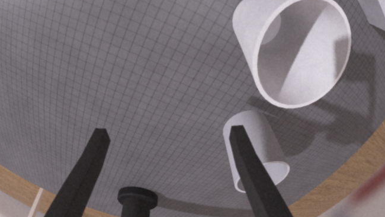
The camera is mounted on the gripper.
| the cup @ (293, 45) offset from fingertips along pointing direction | 8.1 centimetres. |
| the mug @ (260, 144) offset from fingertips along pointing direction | 5.0 centimetres. |
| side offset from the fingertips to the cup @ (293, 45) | Right: 12.1 centimetres. |
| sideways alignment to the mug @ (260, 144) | Right: 9.9 centimetres. |
